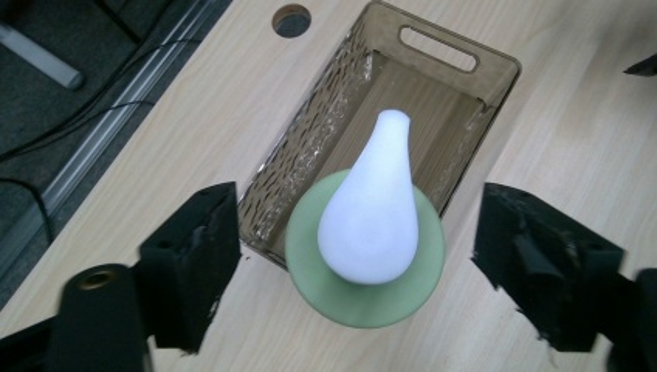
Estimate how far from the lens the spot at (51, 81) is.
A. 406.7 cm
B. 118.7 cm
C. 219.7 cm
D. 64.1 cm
B
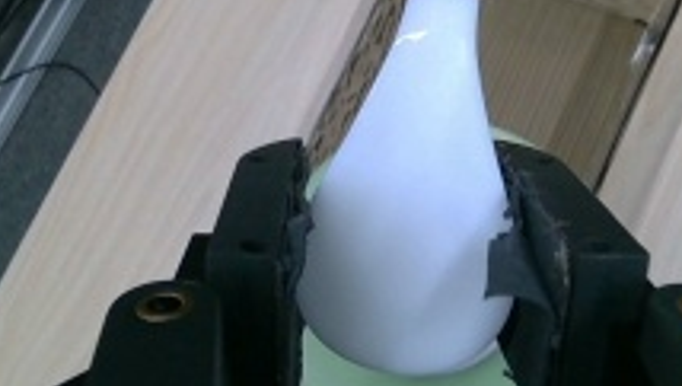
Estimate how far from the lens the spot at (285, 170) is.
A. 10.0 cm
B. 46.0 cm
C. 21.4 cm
A
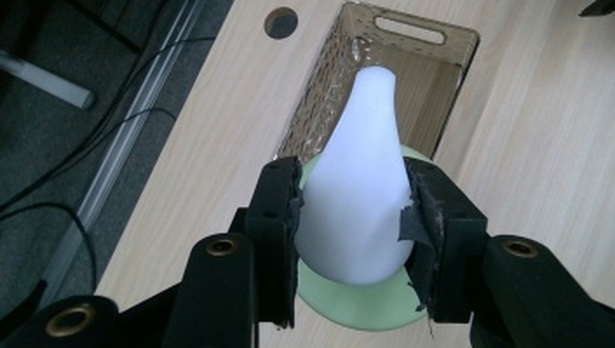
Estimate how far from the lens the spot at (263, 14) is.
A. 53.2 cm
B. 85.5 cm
A
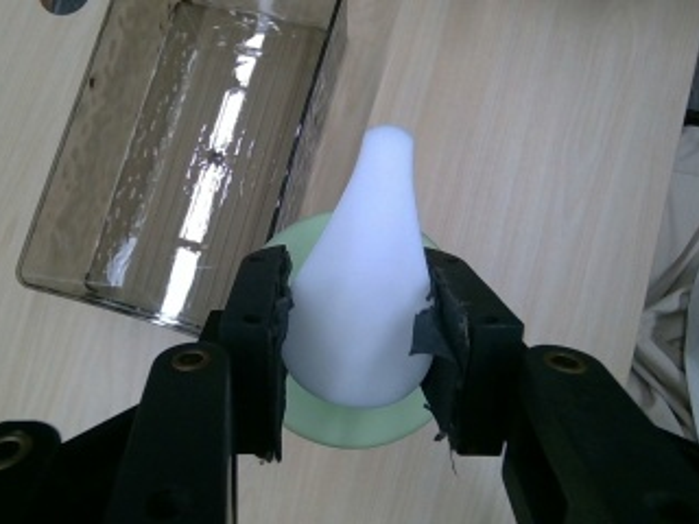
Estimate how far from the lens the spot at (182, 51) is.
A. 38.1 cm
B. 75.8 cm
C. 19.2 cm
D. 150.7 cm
A
